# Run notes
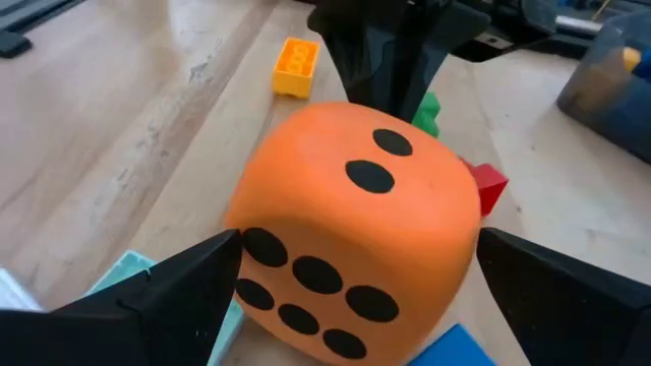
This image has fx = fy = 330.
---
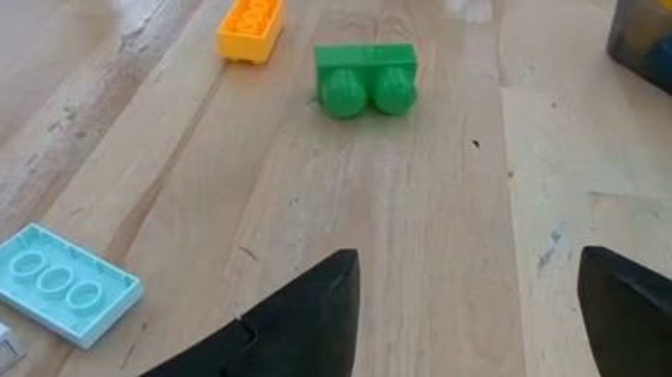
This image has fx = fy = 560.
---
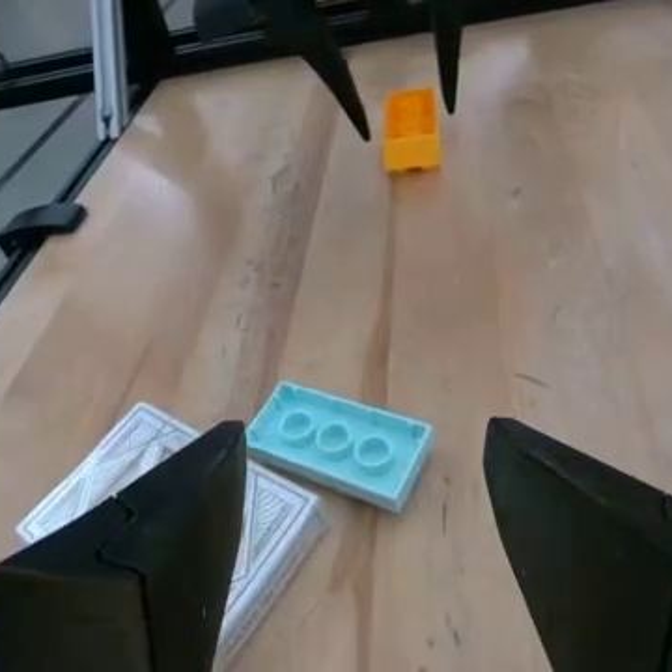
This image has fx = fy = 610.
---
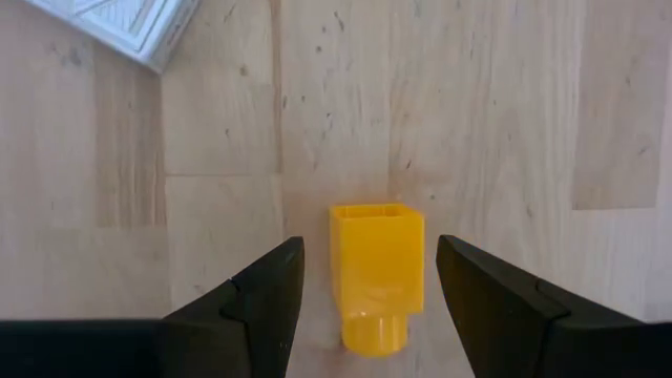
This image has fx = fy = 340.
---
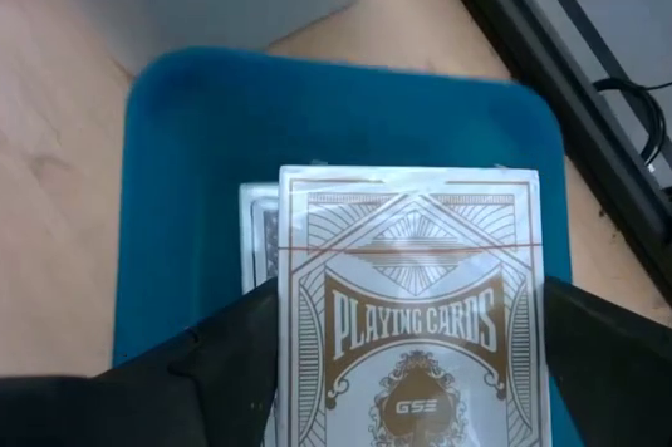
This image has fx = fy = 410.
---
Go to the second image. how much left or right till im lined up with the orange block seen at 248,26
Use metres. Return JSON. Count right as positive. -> {"right_m": -0.12}
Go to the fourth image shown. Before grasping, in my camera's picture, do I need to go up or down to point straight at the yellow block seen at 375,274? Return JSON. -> {"answer": "down"}
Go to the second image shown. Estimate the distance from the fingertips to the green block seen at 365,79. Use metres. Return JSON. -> {"answer_m": 0.25}
